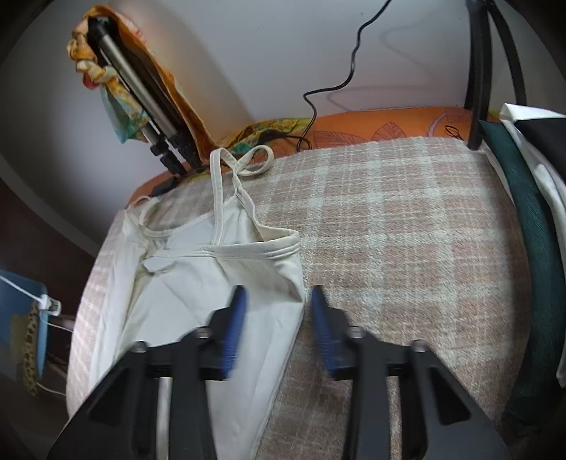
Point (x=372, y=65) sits 0.16 metres from the camera.
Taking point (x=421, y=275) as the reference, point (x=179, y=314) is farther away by 0.06 metres.
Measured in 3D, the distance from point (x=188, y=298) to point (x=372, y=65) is 0.29 metres.
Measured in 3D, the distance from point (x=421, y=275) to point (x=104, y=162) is 0.64 metres.
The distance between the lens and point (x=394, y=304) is 0.10 metres.
